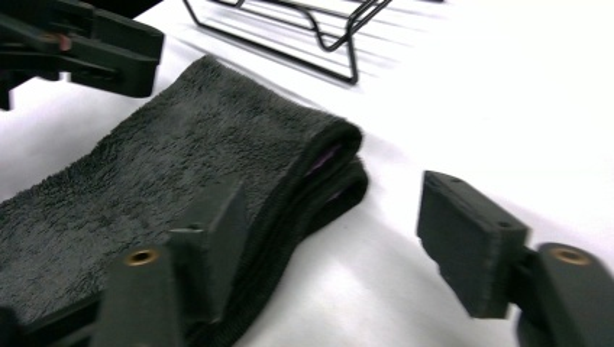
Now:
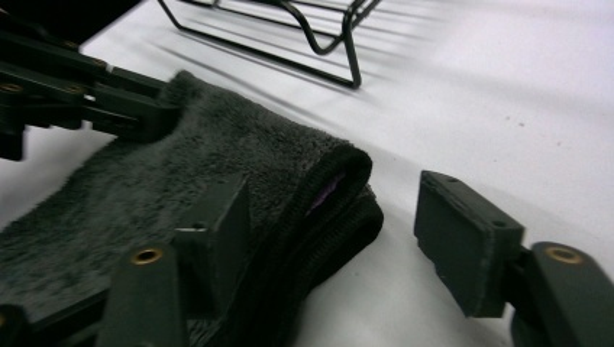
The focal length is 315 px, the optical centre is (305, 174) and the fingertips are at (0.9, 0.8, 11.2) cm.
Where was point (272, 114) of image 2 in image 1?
[282, 99]
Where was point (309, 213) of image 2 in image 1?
[309, 173]
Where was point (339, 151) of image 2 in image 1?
[338, 123]
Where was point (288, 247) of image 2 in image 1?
[291, 199]
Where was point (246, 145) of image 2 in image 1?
[259, 122]
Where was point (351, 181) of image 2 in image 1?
[345, 150]
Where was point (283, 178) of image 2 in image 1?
[290, 147]
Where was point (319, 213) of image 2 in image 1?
[318, 172]
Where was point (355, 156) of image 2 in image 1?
[349, 129]
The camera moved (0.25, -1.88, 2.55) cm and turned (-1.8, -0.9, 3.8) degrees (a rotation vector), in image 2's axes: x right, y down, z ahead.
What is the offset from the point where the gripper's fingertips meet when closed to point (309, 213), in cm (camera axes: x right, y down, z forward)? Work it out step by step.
In image 1: (309, 173)
Lens distortion: small
Without the rotation = (309, 173) rotated by (1.8, 0.9, -3.8) degrees = (314, 163)
Shift in y = 163 - 213 = -50 px
Pixels from centre = 163 - 174 = -11 px
Depth = (focal length * move down - pixels from centre * move ahead) / shift = (315 * (-1.88) - (-11) * 2.55) / (-50) = (-592.2 - (-28.05)) / (-50) = -564.15 / (-50) = 11.3 cm
Right of the camera = (x - centre x) * depth / focal length = (309 - 305) * 11.3 / 315 = 0.1 cm
Down from the camera = (y - centre y) * depth / focal length = (213 - 174) * 11.3 / 315 = 1.4 cm
Offset = (right, down, depth) - fingertips = (0.1, 1.4, 11.3) - (0.9, 0.8, 11.2) = (-0.8, 0.6, 0.1) cm
If I closed now, would that point be between the fingertips? yes
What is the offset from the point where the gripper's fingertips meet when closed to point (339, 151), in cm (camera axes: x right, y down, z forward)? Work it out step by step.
In image 1: (338, 123)
Lens distortion: small
Without the rotation = (338, 123) rotated by (1.8, 0.9, -3.8) degrees = (339, 110)
Shift in y = 110 - 151 = -41 px
Pixels from centre = 110 - 174 = -64 px
Depth = (focal length * move down - pixels from centre * move ahead) / shift = (315 * (-1.88) - (-64) * 2.55) / (-41) = (-592.2 - (-163.2)) / (-41) = -429 / (-41) = 10.5 cm
Right of the camera = (x - centre x) * depth / focal length = (339 - 305) * 10.5 / 315 = 1.1 cm
Down from the camera = (y - centre y) * depth / focal length = (151 - 174) * 10.5 / 315 = -0.8 cm
Offset = (right, down, depth) - fingertips = (1.1, -0.8, 10.5) - (0.9, 0.8, 11.2) = (0.2, -1.6, -0.7) cm
If I closed now, would that point be between the fingertips? maybe
